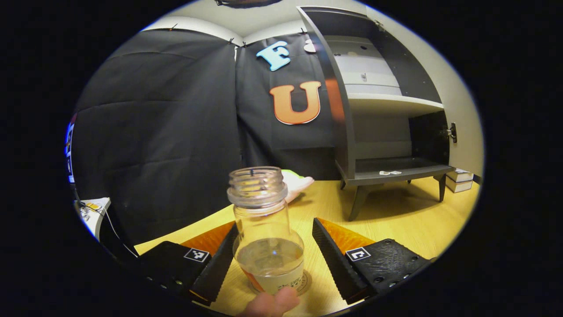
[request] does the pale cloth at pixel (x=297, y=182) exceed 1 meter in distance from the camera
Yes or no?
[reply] no
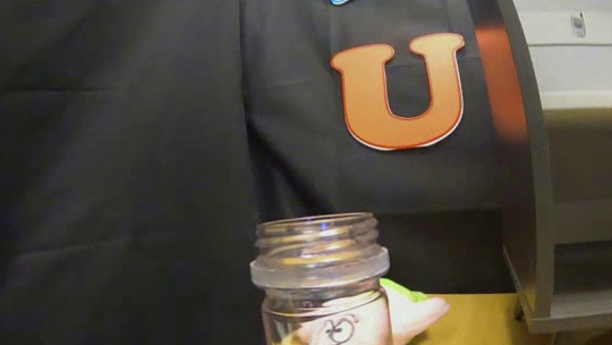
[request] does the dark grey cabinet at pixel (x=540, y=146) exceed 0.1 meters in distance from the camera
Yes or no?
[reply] yes
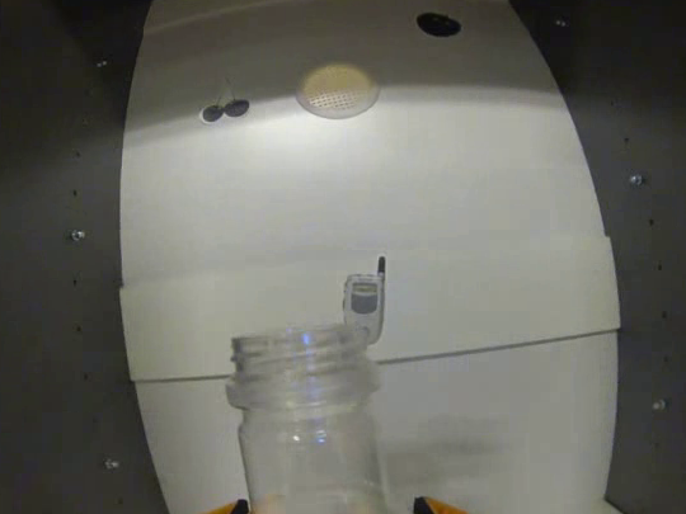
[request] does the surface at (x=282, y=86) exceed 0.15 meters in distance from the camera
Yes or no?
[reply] yes
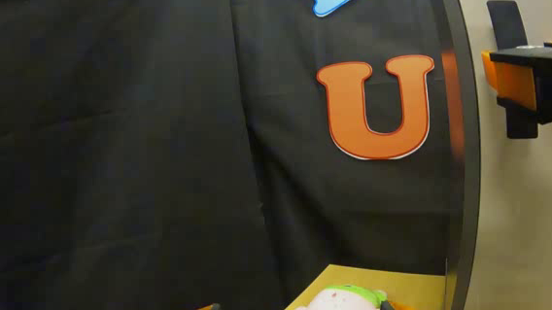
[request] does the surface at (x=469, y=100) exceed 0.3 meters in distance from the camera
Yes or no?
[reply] no
